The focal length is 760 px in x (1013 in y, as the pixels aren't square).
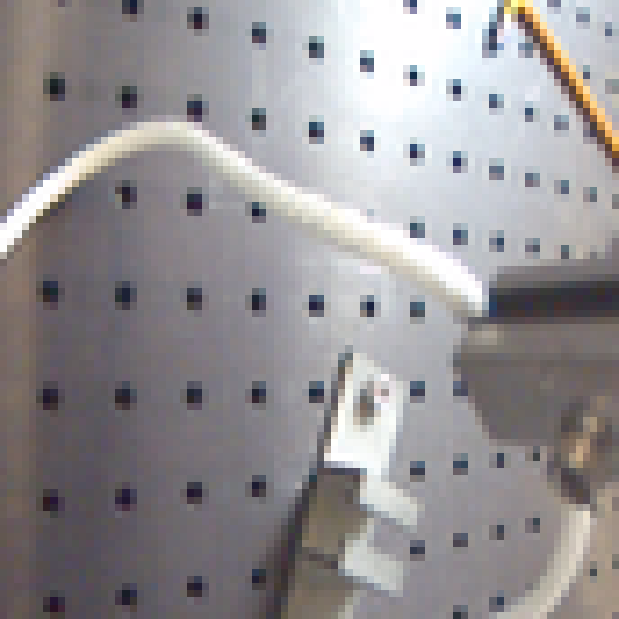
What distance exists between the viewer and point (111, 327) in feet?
0.78

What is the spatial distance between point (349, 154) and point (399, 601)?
136 mm

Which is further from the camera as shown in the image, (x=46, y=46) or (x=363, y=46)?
(x=363, y=46)

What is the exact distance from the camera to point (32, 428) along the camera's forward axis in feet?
0.73

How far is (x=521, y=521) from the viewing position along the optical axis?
34.0 cm

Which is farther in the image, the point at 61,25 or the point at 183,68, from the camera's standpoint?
the point at 183,68

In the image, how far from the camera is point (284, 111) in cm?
27.7

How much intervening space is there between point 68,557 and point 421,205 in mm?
175

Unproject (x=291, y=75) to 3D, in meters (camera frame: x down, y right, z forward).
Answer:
(-0.066, -0.007, 0.279)

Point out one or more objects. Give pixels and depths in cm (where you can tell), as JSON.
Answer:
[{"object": "cable", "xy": [183, 133]}, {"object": "fixture", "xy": [349, 514], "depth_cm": 25.6}]

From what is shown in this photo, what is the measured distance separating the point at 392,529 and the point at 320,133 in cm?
12.1

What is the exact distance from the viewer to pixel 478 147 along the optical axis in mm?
332

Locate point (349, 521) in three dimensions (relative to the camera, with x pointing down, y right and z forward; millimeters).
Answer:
(55, 13, 255)

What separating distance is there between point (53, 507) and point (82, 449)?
0.067 ft

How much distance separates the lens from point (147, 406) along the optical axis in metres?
0.24

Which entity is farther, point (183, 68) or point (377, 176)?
point (377, 176)

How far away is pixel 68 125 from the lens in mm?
232

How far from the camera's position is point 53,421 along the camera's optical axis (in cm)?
22.6
